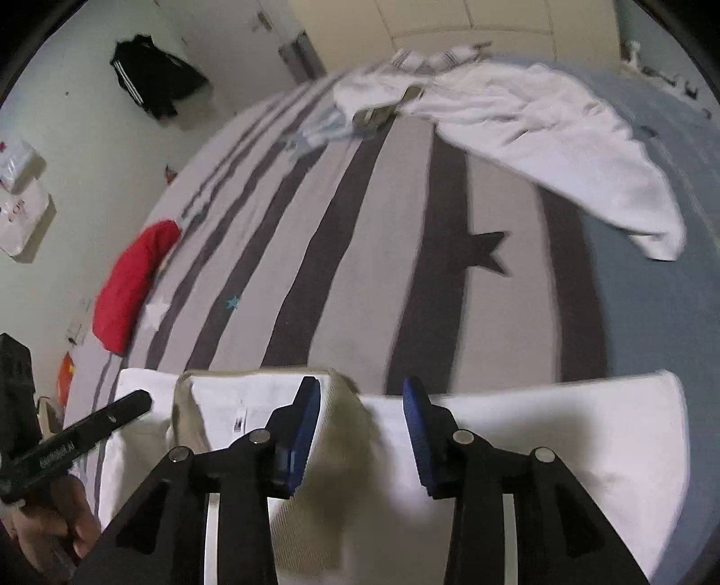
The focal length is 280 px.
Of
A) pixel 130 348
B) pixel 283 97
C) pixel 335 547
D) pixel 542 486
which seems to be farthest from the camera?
pixel 283 97

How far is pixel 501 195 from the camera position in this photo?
20.7 cm

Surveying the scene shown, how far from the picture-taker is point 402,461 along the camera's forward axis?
0.141 m

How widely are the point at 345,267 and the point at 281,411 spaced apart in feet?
0.500

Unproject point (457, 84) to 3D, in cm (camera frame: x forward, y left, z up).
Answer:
(30.9, -15.6, 35.9)

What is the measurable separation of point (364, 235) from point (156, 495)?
0.231 metres

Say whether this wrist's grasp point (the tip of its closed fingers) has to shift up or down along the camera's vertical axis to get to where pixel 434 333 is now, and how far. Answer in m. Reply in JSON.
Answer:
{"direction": "up", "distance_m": 0.022}

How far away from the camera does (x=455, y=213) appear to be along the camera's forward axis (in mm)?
214

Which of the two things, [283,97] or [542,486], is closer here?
[542,486]

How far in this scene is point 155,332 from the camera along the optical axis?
0.297 m

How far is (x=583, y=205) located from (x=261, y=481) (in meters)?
0.283

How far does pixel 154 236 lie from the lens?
0.371 m

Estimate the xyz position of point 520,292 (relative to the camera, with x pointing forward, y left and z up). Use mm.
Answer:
(164, -108, 13)

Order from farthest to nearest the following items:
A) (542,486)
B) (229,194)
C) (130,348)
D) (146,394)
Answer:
(229,194) > (130,348) > (146,394) > (542,486)

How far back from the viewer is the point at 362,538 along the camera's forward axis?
12.4cm

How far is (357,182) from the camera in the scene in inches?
11.11

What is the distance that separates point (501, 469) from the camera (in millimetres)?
65

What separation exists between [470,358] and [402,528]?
0.363ft

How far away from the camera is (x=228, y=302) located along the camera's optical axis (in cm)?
26.4

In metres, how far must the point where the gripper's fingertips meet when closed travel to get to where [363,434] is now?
0.043

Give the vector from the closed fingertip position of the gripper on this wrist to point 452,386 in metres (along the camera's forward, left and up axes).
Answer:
(0.024, -0.054, -0.008)

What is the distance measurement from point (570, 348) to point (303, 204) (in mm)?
292

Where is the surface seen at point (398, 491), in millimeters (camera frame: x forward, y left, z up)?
(134, -22, -103)

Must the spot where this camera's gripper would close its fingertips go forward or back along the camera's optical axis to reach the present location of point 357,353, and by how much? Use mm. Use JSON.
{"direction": "forward", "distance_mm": 57}

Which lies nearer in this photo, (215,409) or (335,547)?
(335,547)

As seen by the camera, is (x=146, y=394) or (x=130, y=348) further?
(x=130, y=348)
